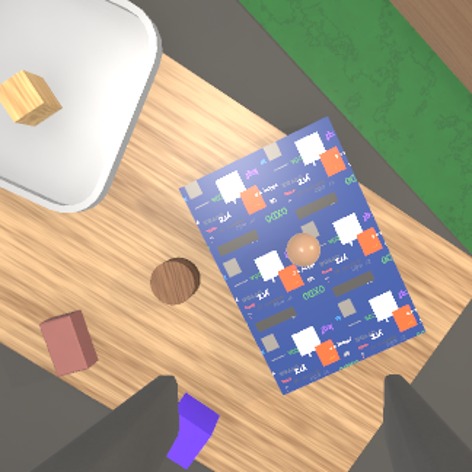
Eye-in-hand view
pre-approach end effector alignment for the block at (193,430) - 9 cm left, 14 cm down.
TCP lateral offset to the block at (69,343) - 19 cm left.
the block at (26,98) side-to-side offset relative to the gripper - 21 cm left.
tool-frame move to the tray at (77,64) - 18 cm left, 15 cm up, 29 cm forward.
